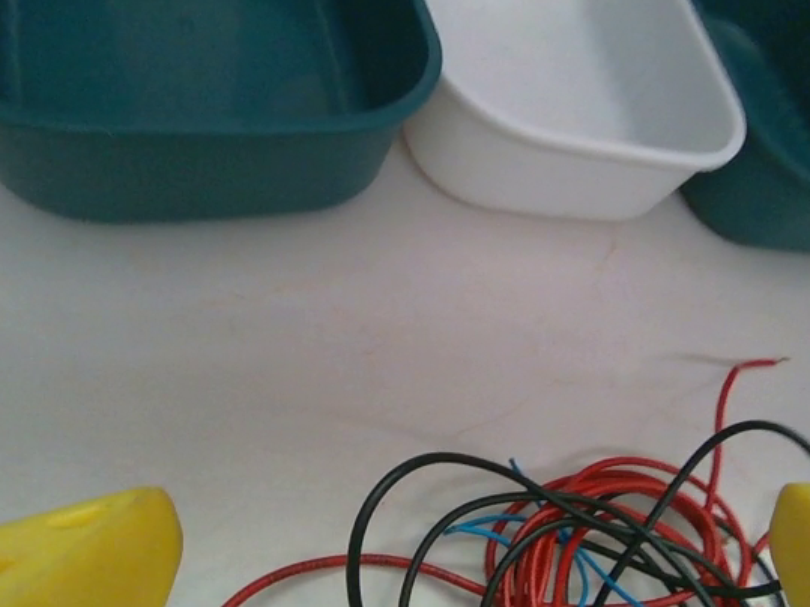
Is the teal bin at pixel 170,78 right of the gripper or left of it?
left
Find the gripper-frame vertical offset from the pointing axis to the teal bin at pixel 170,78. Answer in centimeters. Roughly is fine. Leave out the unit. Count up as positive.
5
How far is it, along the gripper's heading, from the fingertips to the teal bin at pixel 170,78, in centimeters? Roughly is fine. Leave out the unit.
19
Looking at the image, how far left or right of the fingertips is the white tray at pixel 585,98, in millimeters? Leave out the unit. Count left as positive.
-69
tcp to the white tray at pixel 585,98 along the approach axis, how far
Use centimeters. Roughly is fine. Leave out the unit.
30
